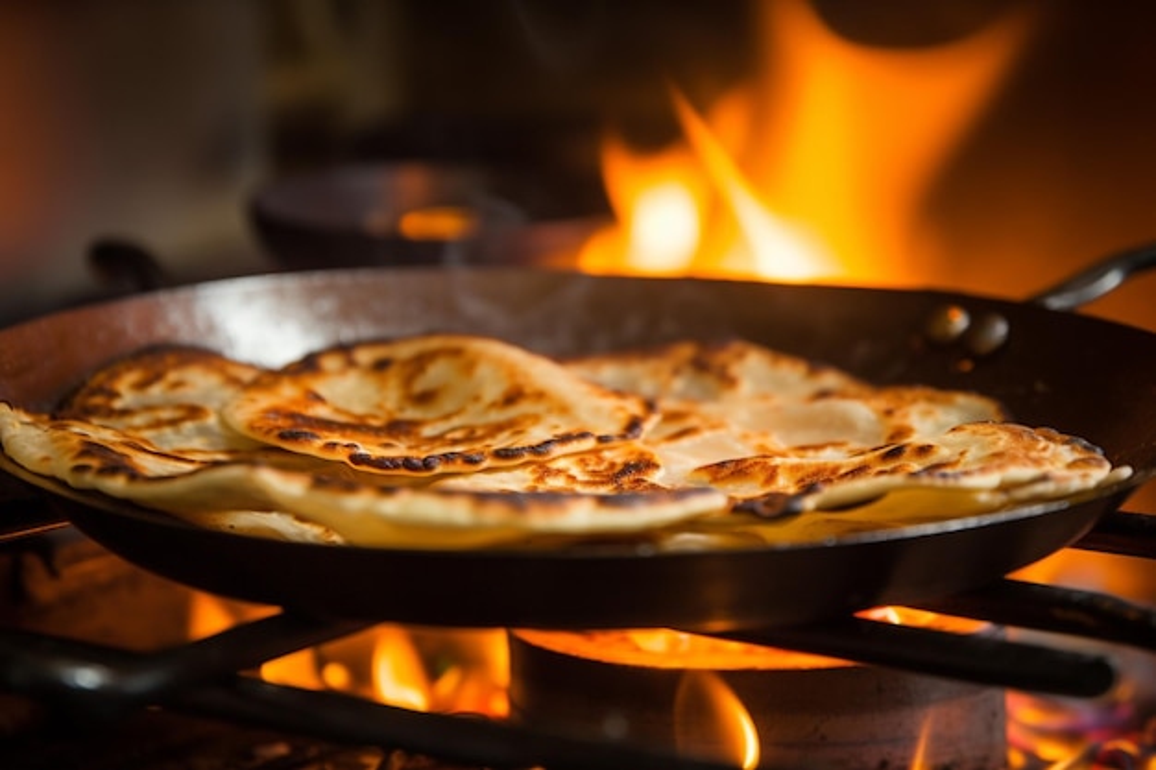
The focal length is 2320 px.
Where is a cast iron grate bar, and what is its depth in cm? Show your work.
Position in the image: (944, 654)
Endpoints: (719, 636), (1114, 676)
Size in pixels = sqrt((1114 - 719)^2 + (676 - 636)^2) = 397 px
Physical size: about 10.5 cm
Depth = focal length * physical size / size in pixels = 2320 * 10.5 / 397 = 61.4 cm
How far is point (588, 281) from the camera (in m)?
0.918
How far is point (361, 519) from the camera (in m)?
0.633
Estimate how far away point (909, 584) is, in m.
0.634
